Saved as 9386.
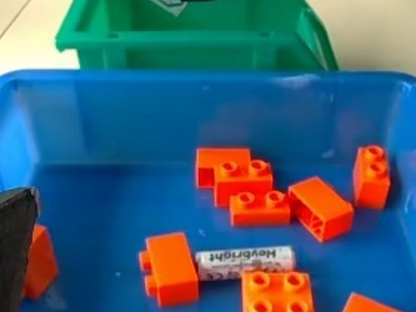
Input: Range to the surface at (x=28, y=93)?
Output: approx. 0.323 m
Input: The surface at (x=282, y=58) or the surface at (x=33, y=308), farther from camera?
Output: the surface at (x=282, y=58)
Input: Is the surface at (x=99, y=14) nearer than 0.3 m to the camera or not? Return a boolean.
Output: false
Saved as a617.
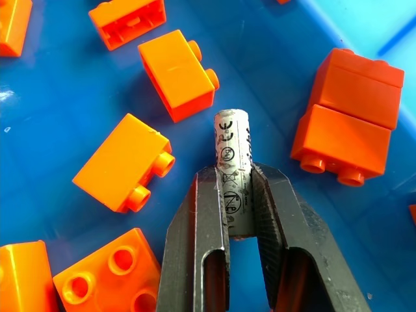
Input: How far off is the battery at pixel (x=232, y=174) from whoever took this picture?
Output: approx. 0.088 m
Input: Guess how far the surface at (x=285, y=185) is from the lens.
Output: approx. 0.072 m
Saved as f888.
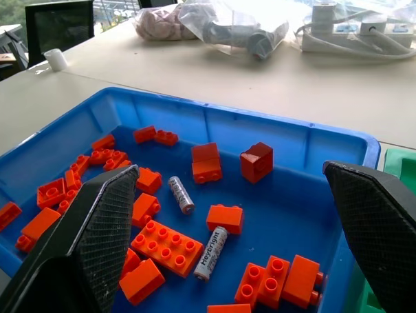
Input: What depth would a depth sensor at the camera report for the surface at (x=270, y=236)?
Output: approx. 0.221 m
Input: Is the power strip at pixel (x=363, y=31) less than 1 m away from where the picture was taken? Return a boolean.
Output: true
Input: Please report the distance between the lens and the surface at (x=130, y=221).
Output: approx. 0.089 m
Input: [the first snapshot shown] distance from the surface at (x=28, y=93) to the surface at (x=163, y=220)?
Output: approx. 0.105 m
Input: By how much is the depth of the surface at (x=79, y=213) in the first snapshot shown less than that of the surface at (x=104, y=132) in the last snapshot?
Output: 0.062 m
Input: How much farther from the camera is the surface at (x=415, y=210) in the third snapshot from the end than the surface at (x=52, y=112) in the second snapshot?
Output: 0.179 m
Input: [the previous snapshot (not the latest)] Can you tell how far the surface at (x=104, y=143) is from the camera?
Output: approx. 0.089 m
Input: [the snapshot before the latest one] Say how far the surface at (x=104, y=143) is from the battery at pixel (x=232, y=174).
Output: approx. 0.045 m
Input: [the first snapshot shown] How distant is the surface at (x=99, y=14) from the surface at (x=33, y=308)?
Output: approx. 0.217 m
